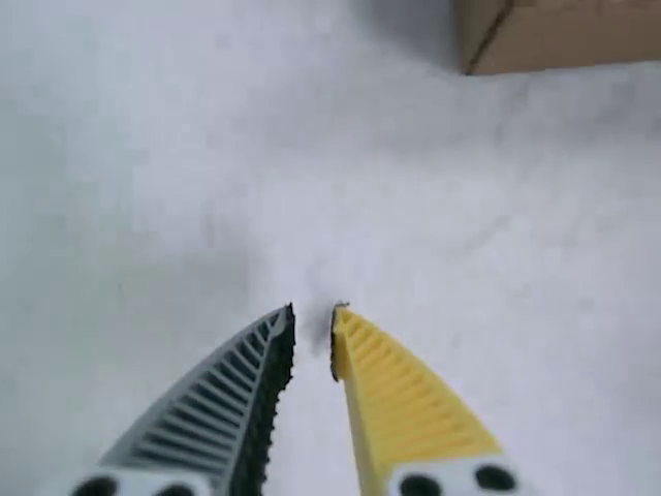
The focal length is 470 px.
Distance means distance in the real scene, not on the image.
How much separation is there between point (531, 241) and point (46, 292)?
0.625 ft

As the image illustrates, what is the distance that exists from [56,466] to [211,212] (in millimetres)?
120

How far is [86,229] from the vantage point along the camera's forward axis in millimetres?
188

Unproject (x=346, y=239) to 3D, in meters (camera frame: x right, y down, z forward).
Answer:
(0.006, -0.004, 0.178)

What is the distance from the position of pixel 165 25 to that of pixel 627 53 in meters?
0.173

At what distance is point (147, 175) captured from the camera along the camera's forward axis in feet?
0.609

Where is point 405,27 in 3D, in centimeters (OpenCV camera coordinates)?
(2.8, -8.5, 17.9)

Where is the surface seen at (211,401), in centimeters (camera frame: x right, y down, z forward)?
(-2.4, 3.0, 9.4)

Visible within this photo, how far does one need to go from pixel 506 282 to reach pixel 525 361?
29 mm

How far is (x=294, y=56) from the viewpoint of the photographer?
0.182 m

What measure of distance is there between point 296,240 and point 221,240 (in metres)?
0.030

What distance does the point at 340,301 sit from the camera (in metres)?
0.177

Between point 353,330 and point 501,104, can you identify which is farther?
point 501,104

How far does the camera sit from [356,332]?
120mm

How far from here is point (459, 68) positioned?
0.177 metres

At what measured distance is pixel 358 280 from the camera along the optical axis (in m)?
0.177

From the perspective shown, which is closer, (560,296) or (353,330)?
(353,330)

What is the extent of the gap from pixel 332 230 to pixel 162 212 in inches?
2.67

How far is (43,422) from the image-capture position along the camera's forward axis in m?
0.189

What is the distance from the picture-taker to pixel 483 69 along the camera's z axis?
0.172m

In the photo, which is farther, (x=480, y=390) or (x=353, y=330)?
(x=480, y=390)
